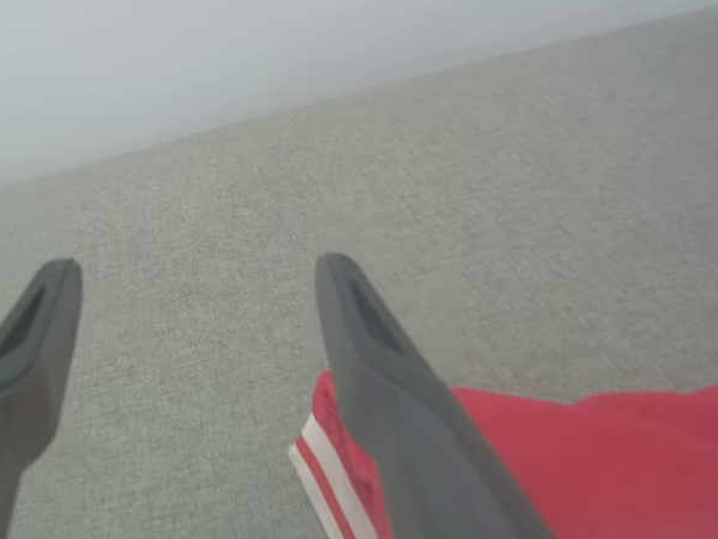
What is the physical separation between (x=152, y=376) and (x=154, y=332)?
27 mm

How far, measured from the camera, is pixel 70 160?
0.579 metres

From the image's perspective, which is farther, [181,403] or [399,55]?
[399,55]

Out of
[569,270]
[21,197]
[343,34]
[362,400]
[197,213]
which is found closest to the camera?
[362,400]

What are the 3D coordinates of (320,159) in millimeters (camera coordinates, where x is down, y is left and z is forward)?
(-69, 23, 374)

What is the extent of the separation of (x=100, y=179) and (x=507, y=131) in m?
0.269

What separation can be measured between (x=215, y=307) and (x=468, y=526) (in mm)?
230

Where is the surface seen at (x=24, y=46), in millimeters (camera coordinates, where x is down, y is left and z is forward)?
(-209, 308, 492)

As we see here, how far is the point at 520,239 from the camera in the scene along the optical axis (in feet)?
0.995

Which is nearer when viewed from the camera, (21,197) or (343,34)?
(21,197)

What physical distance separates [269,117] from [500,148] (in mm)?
165

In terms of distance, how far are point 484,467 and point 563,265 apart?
233mm

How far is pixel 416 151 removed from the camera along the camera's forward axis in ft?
1.218

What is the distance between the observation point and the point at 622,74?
418 millimetres

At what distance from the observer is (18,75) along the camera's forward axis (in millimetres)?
507

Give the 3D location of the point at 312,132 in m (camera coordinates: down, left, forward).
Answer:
(-0.094, 0.031, 0.404)

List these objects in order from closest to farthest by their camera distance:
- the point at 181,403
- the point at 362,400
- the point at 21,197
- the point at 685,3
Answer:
the point at 362,400 < the point at 181,403 < the point at 21,197 < the point at 685,3

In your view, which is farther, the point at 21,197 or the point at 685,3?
the point at 685,3

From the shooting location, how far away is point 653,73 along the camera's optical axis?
0.416m

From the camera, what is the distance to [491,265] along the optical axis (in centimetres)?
29.2

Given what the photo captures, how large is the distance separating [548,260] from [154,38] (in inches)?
16.61

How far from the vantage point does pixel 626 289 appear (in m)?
0.278

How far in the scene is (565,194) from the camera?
12.80 inches
